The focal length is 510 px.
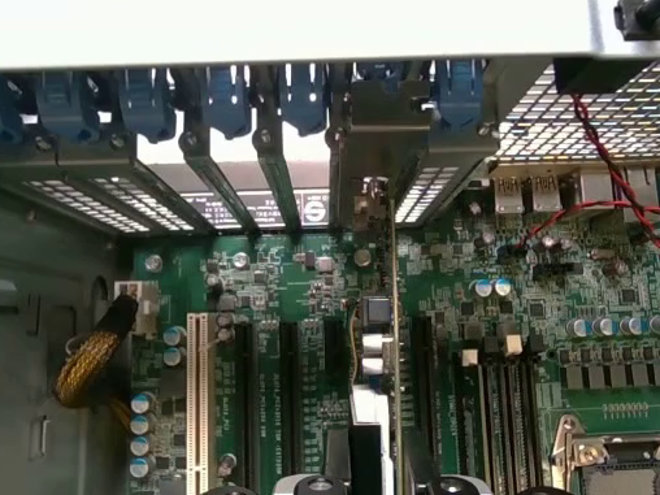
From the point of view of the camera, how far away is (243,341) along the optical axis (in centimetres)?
24.0

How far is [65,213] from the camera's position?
19.2 centimetres

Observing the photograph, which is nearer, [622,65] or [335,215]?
[622,65]

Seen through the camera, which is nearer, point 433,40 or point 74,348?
point 433,40

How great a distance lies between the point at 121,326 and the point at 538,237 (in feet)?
0.625

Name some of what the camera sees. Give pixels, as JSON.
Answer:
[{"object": "gpu", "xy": [370, 450]}]

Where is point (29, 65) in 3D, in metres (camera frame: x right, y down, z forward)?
(-0.059, -0.036, 0.101)

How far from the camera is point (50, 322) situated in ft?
0.614

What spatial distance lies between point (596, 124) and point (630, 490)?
0.168 m

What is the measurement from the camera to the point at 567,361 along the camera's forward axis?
0.239 metres

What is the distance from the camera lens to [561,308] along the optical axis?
24.4 centimetres

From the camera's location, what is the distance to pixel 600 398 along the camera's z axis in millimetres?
237

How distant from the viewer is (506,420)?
0.234 meters

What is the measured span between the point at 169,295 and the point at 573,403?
198 mm

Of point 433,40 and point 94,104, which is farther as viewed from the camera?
point 94,104

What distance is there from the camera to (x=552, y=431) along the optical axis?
0.234 metres

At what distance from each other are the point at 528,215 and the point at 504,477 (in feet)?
0.405

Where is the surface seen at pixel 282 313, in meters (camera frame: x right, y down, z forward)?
(-0.023, 0.032, 0.244)
